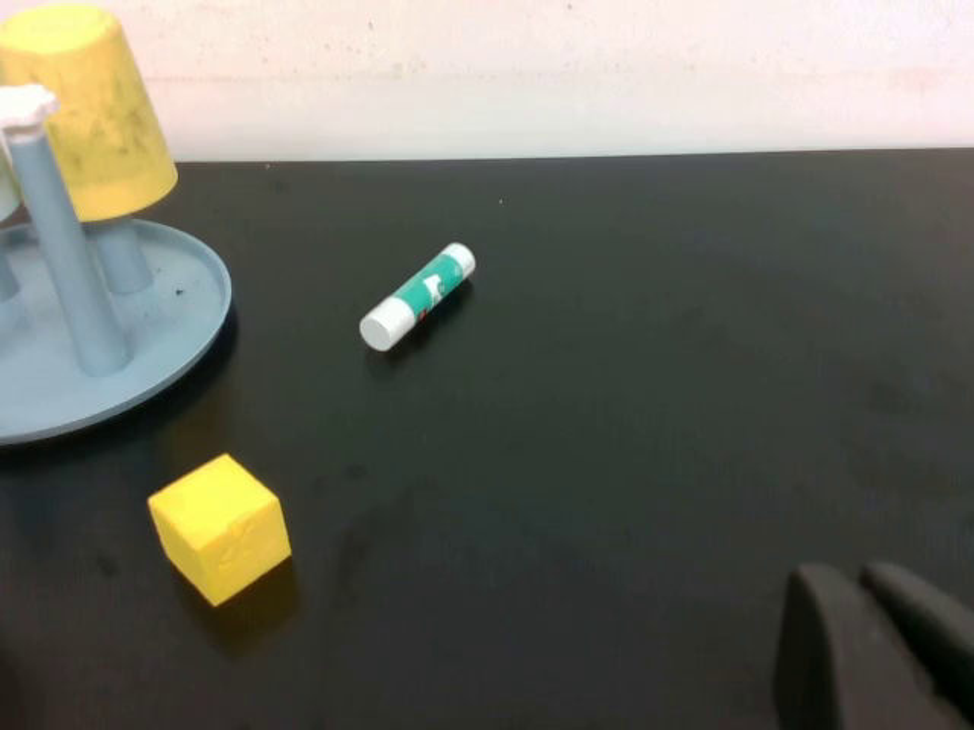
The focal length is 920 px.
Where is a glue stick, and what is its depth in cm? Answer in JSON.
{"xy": [411, 303], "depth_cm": 44.7}
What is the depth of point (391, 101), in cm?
57.5
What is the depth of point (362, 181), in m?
0.568
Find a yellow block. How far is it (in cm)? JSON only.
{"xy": [218, 517], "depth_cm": 32.5}
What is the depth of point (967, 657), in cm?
9.1
